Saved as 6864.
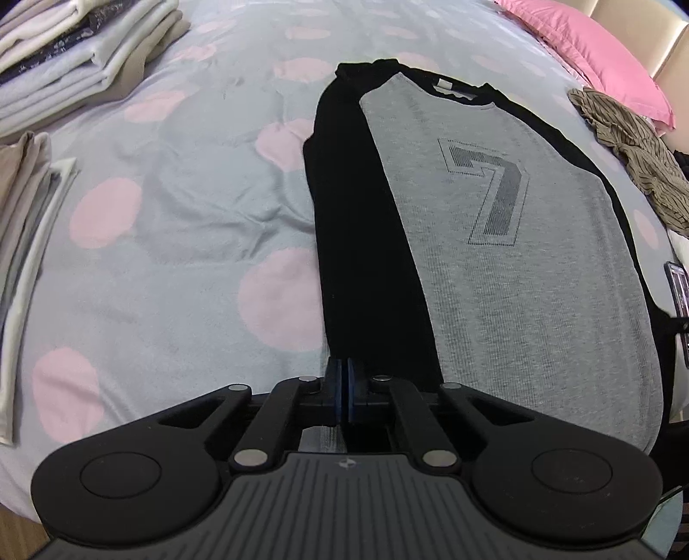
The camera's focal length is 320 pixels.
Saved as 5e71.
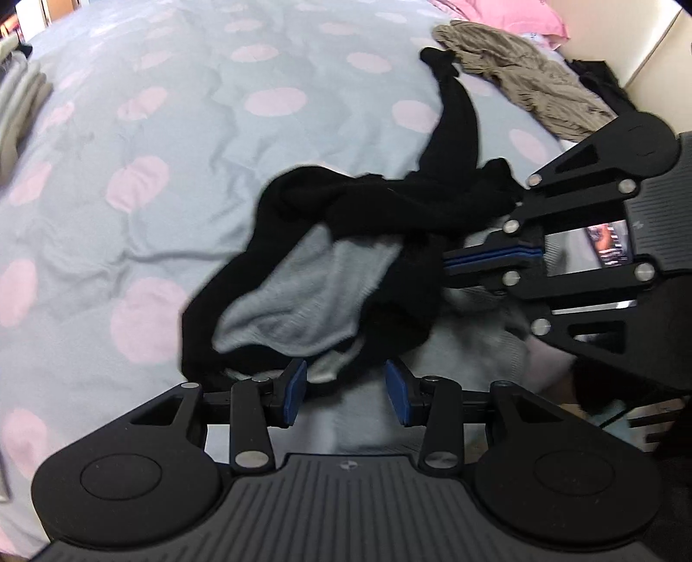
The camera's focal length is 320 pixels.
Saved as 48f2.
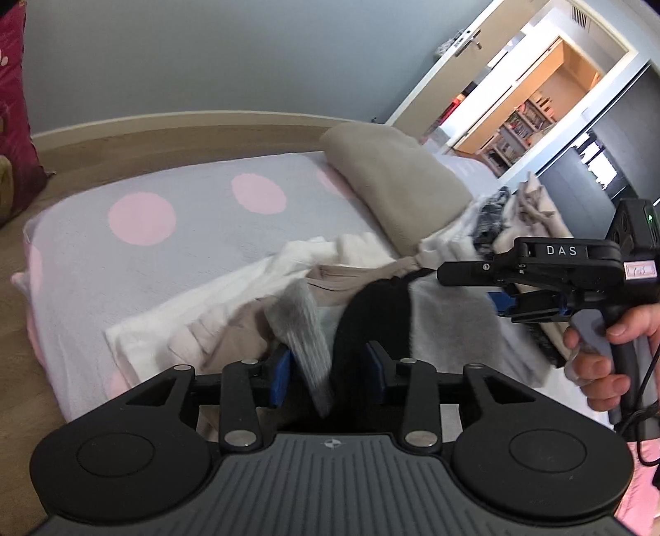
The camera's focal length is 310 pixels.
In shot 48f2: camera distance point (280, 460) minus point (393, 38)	-114.6 centimeters
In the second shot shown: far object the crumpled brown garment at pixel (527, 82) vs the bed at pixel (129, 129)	the crumpled brown garment
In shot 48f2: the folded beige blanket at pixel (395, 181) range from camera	45.3 centimeters
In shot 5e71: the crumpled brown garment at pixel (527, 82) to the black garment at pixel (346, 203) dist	48.5 centimeters
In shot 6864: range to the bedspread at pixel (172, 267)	20.3 centimeters
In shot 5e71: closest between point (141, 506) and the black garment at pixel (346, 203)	point (141, 506)
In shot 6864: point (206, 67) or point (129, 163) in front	point (129, 163)
